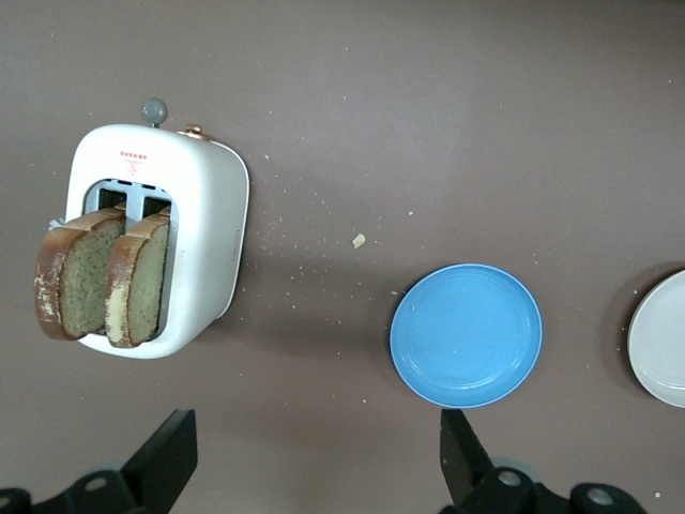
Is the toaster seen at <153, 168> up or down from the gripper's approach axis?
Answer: up
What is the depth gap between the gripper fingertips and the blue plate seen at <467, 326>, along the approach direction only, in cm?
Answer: 38.5 cm
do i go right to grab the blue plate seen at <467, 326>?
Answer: yes
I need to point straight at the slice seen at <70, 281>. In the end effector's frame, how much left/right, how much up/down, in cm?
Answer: left: 20.8 cm, then up: 3.3 cm
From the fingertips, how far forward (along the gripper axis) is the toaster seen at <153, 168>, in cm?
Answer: 21.3 cm
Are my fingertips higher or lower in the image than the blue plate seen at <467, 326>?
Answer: lower
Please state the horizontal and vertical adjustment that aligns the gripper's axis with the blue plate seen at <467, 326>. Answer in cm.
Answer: right: 17.1 cm, then down: 5.7 cm
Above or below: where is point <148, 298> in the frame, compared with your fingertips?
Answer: above
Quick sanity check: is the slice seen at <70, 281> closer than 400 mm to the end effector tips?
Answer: yes
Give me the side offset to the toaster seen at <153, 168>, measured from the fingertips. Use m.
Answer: left: 0.161 m
